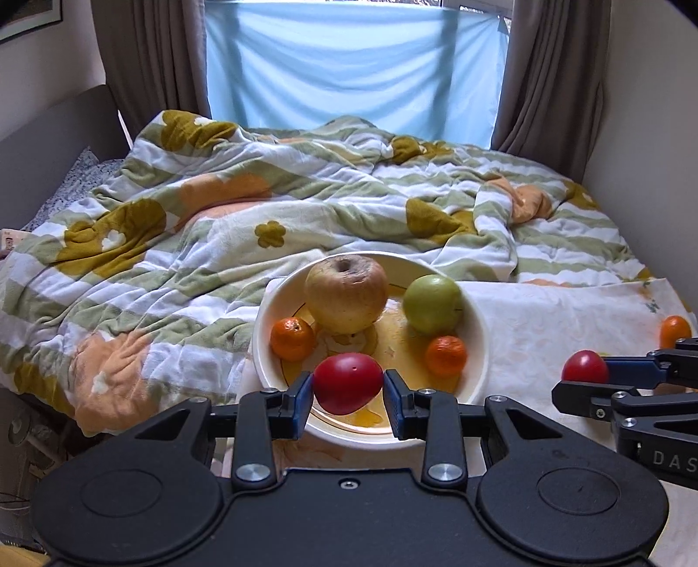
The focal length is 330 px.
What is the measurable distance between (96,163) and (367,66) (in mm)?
1146

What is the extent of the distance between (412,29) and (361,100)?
1.327ft

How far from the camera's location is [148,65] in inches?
32.73

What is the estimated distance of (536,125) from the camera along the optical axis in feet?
3.449

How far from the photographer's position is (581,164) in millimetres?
1063

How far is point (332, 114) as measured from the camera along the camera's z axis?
49.18 inches

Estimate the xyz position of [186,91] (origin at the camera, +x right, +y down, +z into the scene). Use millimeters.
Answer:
(-654, -858, 983)

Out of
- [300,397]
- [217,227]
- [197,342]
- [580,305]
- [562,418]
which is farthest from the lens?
[217,227]

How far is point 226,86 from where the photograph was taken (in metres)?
1.126

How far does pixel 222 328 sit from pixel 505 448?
496mm

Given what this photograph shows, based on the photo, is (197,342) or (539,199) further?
(539,199)

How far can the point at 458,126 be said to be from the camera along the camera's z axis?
1271 mm

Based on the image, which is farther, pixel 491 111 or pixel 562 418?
pixel 491 111

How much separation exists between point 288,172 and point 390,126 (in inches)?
30.09

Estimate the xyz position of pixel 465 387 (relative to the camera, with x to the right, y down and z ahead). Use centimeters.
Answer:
(9.0, 6.4, 23.6)

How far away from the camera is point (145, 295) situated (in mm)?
565

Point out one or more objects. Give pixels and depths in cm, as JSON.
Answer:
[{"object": "big yellowish apple", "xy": [346, 294], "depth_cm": 24.9}, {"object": "red fruit", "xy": [348, 383], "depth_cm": 13.5}, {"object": "bowl", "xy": [478, 325], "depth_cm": 26.5}, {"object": "rumpled flowered quilt", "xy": [196, 227], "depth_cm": 66.0}, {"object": "green apple", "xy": [432, 304], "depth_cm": 26.3}]

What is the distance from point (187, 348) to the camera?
0.477 meters
